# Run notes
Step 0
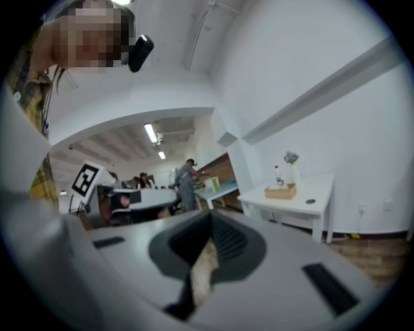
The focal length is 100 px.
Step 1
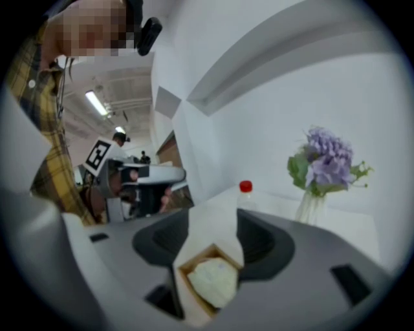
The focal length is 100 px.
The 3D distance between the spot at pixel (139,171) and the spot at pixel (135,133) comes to 6.56 m.
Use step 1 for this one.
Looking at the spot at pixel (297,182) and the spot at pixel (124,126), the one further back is the spot at pixel (124,126).
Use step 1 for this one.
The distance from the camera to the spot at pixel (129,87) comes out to 1.81 m.
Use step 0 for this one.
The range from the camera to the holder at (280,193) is 0.60 m.
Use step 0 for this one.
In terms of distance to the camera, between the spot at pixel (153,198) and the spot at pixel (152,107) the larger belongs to the spot at pixel (152,107).
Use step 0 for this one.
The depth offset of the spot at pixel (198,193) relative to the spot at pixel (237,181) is 0.47 m.
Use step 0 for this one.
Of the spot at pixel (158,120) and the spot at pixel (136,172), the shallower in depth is the spot at pixel (158,120).
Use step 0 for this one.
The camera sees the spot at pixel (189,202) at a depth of 2.03 m.
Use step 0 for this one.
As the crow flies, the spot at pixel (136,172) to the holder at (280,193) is 7.52 m.
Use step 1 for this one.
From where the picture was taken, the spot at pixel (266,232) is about 0.06 m away.
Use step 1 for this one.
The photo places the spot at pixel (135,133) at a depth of 4.85 m.
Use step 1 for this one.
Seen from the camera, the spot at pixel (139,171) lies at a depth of 0.13 m.
